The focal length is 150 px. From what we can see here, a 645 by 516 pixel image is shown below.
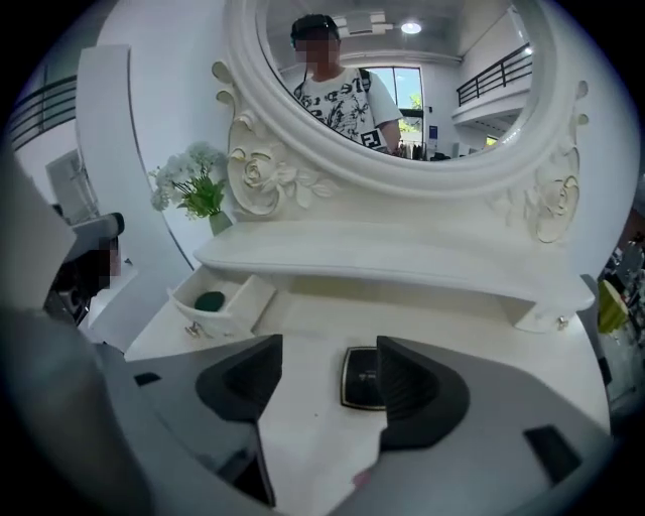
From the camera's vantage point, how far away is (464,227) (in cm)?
17.9

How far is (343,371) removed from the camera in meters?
0.14

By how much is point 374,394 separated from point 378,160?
26.5cm

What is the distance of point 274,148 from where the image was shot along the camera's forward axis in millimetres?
197

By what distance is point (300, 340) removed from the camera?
0.613 feet

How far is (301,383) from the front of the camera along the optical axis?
0.14 metres

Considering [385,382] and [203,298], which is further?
[203,298]

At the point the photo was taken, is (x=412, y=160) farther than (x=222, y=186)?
No

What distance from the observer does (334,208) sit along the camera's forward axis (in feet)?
0.78

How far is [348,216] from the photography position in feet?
0.78

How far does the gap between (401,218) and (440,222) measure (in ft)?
0.20

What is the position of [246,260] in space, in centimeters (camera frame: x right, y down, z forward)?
(-10.3, -0.1, 19.0)

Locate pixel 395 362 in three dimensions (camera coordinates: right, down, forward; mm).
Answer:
(38, 54, 68)

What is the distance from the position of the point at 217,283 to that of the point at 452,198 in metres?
0.41

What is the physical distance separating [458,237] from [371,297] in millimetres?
163

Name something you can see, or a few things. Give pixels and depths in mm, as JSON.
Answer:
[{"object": "black compact", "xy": [362, 379], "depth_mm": 126}, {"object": "small drawer", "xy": [194, 317], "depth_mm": 154}]

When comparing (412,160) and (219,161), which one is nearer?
(412,160)

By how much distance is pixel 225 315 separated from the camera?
0.14 meters
